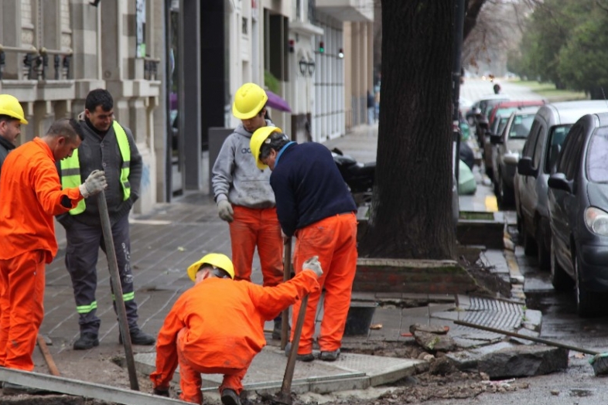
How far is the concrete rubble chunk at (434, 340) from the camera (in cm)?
1625.6
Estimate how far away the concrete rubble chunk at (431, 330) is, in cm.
1700.5
